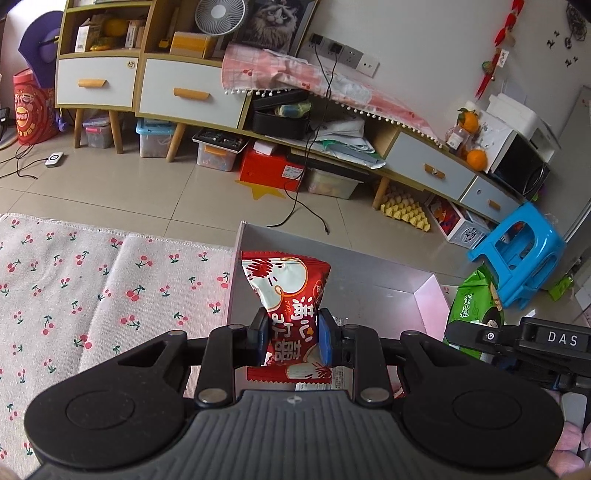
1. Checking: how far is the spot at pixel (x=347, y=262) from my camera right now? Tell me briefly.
The depth of the spot at pixel (x=347, y=262) is 301 millimeters.
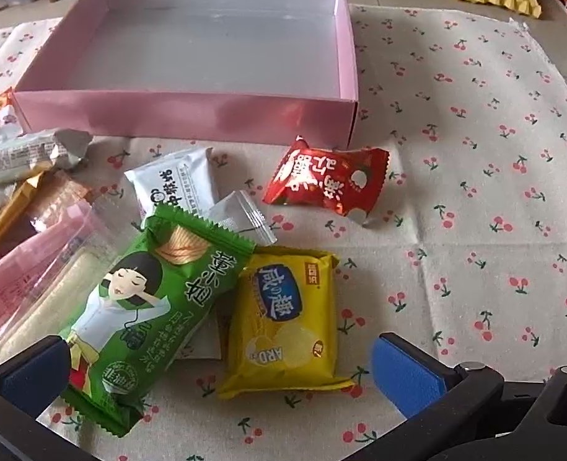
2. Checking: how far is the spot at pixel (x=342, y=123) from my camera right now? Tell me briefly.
The depth of the spot at pixel (x=342, y=123) is 306 millimeters.
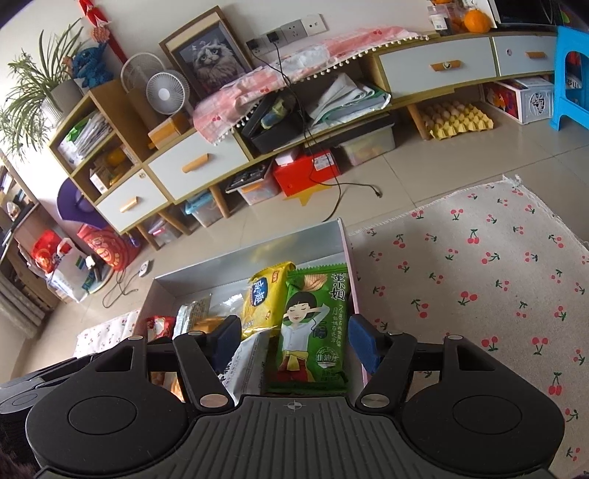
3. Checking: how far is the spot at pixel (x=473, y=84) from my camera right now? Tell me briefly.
The depth of the spot at pixel (x=473, y=84) is 697 millimeters.
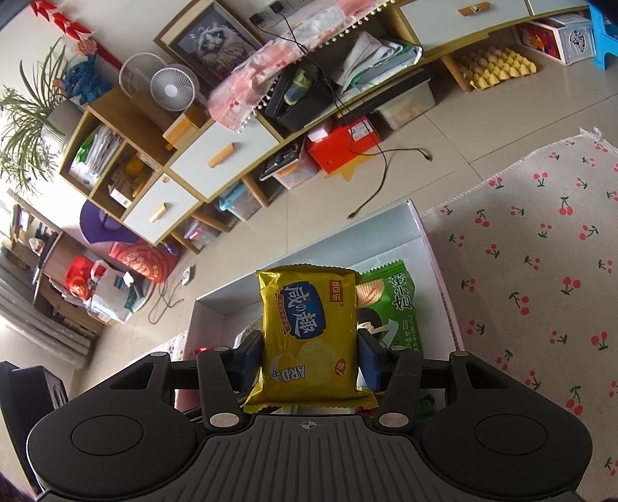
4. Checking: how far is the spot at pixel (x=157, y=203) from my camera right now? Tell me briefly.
The depth of the spot at pixel (x=157, y=203) is 1012 millimeters.
